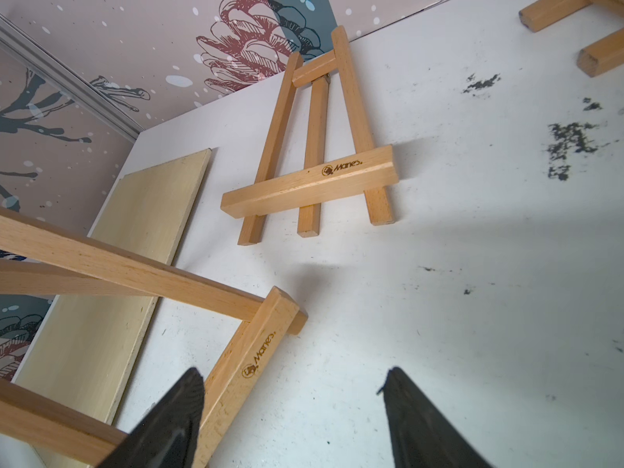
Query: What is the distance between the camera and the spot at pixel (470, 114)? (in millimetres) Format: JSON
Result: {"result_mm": 249}
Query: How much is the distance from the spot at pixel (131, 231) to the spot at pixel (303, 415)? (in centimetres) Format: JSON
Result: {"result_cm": 41.3}
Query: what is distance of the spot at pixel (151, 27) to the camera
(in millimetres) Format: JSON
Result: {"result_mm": 463}
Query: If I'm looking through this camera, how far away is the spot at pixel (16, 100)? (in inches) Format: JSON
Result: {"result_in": 20.7}
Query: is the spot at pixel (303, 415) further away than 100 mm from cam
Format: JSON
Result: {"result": true}
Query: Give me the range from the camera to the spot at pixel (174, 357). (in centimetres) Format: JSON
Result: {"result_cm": 30.2}
